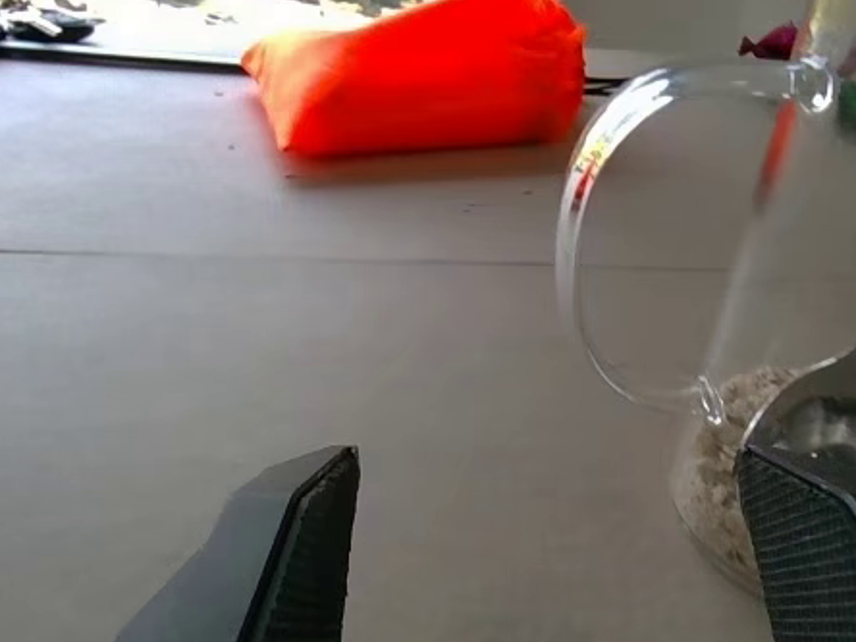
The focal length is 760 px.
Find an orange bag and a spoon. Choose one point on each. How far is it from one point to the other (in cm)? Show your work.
Orange bag: at (477, 68), depth ~ 33.6 cm
Spoon: at (849, 411), depth ~ 13.9 cm
Difference in the image plane ~ 17.1 cm
Depth difference = 33.6 - 13.9 = 19.7 cm
Distance = sqrt(difference in the image plane**2 + depth difference**2) = sqrt(17.1**2 + 19.7**2) = 26.1 cm
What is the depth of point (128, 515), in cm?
14.3
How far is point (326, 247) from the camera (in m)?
0.249
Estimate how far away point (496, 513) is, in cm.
15.1
